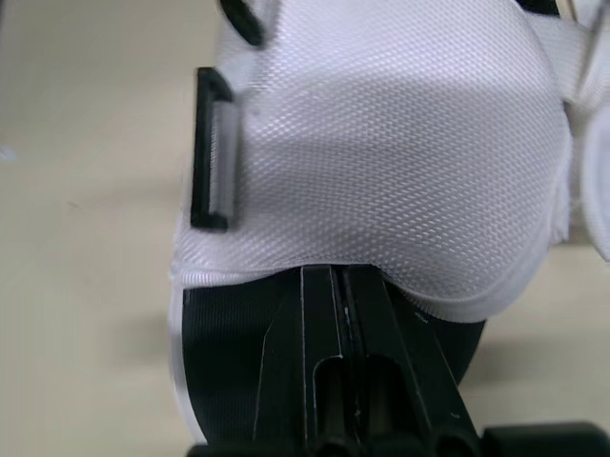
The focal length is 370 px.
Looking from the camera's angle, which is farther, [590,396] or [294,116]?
[590,396]

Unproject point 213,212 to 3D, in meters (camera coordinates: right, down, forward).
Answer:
(-0.020, -0.004, 0.079)

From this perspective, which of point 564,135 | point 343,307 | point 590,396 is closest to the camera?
point 343,307

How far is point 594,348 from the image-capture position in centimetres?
15.2

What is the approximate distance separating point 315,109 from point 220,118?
2.0cm

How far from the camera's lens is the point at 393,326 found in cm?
6.7

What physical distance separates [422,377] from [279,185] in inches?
1.88

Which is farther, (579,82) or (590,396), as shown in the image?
(590,396)

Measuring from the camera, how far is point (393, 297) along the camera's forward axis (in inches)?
2.99

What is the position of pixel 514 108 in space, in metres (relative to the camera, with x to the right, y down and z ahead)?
(0.049, -0.029, 0.087)

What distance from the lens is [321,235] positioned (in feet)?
0.28

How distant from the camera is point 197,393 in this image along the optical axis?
10.1cm

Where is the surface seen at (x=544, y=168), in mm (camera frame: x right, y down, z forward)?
(59, -16, 92)

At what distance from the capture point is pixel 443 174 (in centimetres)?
8.4

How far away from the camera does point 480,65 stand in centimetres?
8.5

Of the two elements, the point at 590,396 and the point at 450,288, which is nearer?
the point at 450,288

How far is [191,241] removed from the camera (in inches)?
3.52

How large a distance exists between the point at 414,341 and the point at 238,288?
46 millimetres

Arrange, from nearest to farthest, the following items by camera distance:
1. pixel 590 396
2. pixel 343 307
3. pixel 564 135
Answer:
pixel 343 307 → pixel 564 135 → pixel 590 396

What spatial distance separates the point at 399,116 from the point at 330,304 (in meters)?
0.04

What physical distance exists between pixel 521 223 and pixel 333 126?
5.1cm

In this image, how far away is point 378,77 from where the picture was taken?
0.08 m
